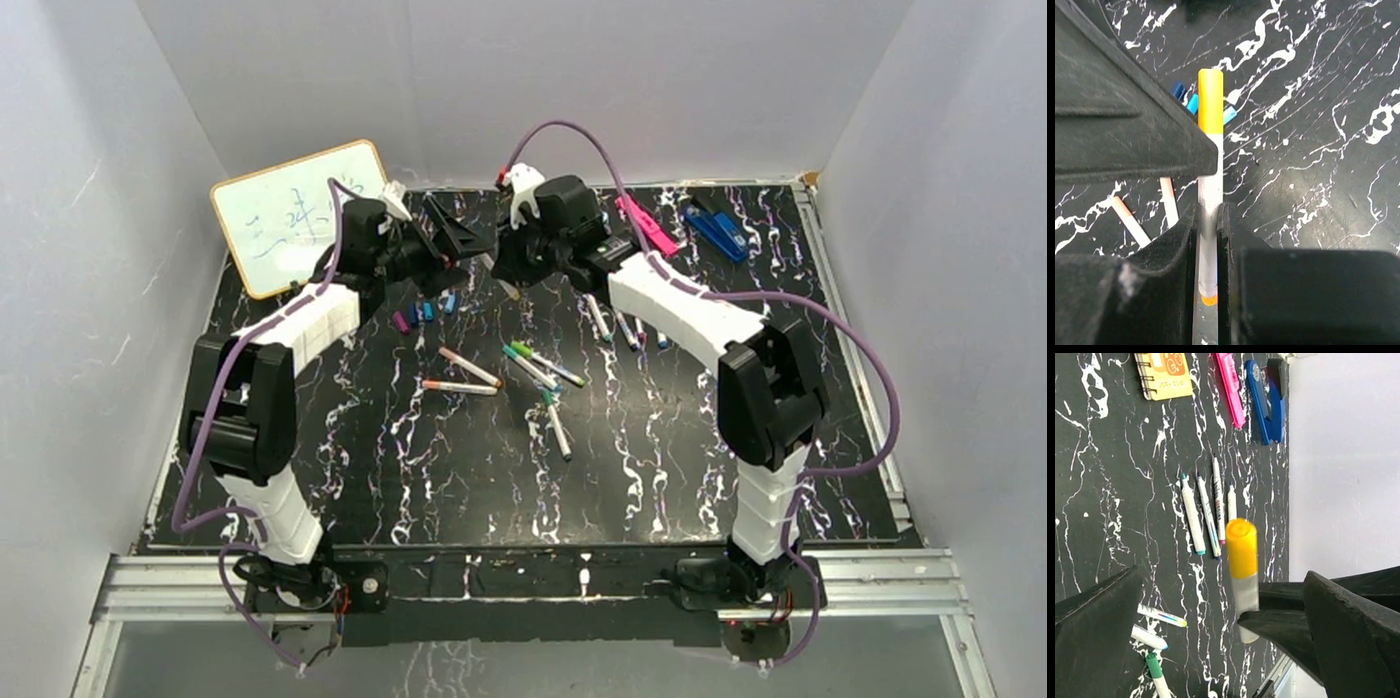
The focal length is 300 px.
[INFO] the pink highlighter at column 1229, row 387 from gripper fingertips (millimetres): 386
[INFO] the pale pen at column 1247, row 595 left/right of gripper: right
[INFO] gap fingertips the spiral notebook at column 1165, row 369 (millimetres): 271
